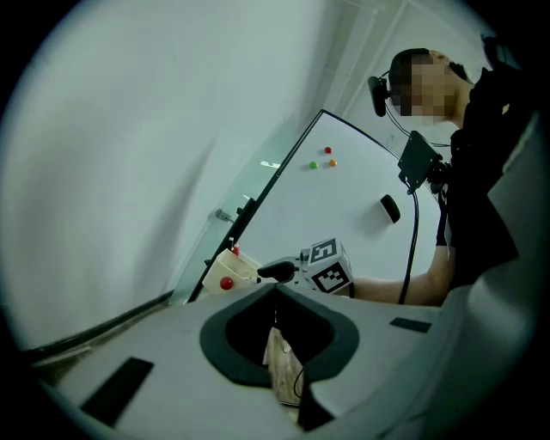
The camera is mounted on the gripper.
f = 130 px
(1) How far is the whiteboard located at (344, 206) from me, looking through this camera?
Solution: 419 mm
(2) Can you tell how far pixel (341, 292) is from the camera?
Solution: 231 mm
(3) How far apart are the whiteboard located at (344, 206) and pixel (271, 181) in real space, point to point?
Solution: 265 mm
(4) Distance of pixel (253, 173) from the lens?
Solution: 1338 mm
